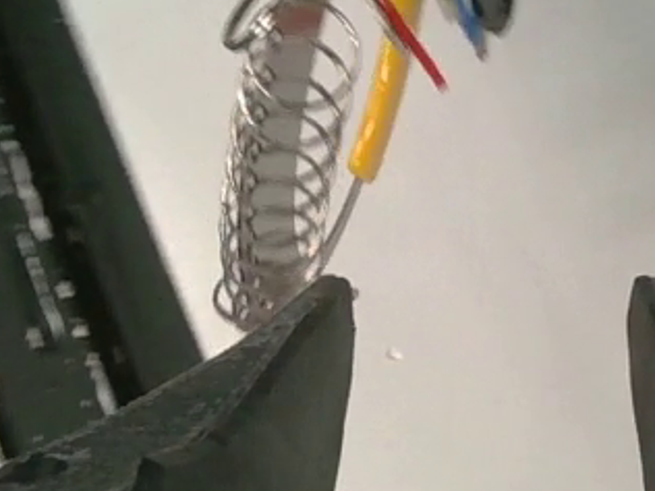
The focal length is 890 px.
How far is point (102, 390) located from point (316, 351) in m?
0.280

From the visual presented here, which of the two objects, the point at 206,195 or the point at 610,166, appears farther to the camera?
the point at 206,195

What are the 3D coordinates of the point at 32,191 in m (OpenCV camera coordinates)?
(-0.121, -0.024, 0.405)

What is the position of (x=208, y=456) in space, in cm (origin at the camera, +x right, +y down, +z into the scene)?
(-1.0, 1.8, 8.3)

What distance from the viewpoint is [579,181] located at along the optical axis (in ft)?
1.182

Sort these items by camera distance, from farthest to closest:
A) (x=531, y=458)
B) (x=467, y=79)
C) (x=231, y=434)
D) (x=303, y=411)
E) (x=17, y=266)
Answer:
(x=17, y=266), (x=467, y=79), (x=531, y=458), (x=303, y=411), (x=231, y=434)

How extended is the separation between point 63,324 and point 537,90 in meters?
0.219

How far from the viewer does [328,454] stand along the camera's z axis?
0.134 meters

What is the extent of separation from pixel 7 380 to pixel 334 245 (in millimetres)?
142

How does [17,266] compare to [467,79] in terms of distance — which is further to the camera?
[17,266]

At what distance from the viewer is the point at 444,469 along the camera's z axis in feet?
1.166

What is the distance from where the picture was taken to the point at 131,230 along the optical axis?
0.398 meters

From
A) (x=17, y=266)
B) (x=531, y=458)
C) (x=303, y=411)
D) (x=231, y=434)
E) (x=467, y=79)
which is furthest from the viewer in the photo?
(x=17, y=266)

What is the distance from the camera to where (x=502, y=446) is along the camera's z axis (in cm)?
35.2

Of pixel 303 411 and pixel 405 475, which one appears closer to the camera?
pixel 303 411

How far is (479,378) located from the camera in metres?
0.357

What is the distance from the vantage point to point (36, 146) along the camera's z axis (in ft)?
1.345

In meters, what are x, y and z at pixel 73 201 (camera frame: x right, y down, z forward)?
(-0.105, -0.019, 0.404)

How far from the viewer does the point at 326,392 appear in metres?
0.130

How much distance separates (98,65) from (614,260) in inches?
9.36

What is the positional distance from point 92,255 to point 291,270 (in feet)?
0.682

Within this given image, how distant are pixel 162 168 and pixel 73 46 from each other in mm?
72

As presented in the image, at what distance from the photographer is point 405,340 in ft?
1.199
